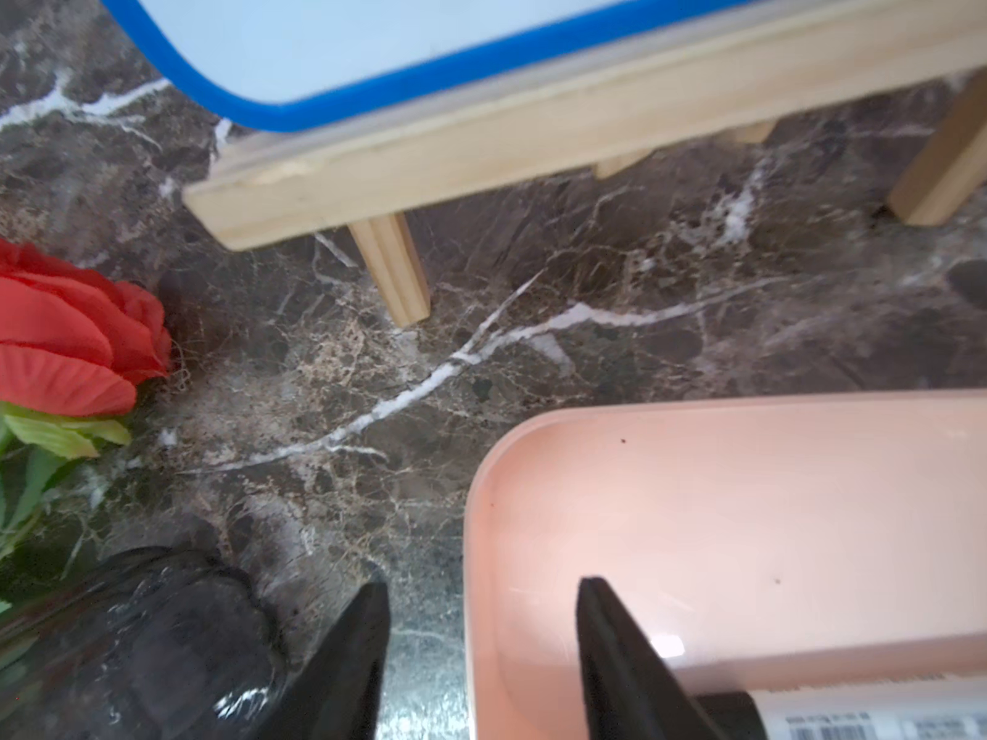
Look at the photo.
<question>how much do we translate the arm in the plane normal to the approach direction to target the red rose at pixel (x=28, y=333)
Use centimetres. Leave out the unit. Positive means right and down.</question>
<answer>[-15.3, -3.6]</answer>
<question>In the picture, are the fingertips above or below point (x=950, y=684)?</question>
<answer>above</answer>
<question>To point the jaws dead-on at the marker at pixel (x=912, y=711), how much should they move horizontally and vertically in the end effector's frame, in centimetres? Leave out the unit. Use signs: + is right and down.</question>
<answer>[12.1, 4.2]</answer>
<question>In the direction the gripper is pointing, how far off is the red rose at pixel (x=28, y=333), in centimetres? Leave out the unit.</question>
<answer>6.7</answer>
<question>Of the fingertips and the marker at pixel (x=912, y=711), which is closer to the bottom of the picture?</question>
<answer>the marker at pixel (x=912, y=711)</answer>
